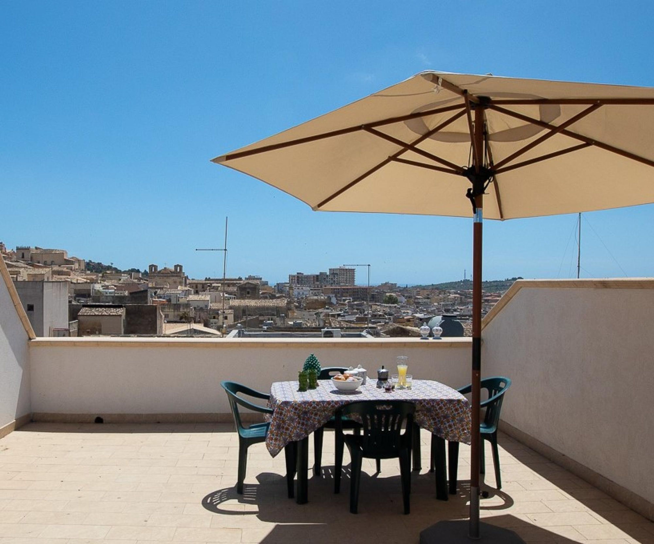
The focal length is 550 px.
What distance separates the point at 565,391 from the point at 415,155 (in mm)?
2333

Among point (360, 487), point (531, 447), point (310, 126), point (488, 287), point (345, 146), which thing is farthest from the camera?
point (488, 287)

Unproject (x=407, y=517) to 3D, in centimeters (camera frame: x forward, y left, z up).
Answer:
(354, -52, -157)

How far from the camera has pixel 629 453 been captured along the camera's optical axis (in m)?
3.68

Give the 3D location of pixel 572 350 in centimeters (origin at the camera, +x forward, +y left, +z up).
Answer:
(445, -197, -63)

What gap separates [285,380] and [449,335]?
2.20 metres

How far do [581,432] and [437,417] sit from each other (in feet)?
4.43

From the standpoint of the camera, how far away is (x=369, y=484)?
4129mm

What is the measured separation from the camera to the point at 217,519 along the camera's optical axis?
11.3 feet

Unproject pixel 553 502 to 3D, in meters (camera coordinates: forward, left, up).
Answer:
(3.77, -1.54, -1.57)

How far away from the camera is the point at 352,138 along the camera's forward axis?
331 cm

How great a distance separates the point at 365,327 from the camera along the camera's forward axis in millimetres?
16422

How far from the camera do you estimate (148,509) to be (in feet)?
11.8

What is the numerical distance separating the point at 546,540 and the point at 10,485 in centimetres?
364

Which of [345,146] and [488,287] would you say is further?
[488,287]

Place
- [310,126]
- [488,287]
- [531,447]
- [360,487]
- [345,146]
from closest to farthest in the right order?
[310,126] → [345,146] → [360,487] → [531,447] → [488,287]

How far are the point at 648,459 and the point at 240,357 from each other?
388 centimetres

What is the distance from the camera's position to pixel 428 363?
6.22m

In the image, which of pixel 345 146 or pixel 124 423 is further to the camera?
pixel 124 423

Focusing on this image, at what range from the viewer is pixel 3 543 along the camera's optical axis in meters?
3.07

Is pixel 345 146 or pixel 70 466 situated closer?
pixel 345 146

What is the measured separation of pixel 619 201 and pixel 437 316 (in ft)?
13.1

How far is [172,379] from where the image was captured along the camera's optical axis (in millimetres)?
5918
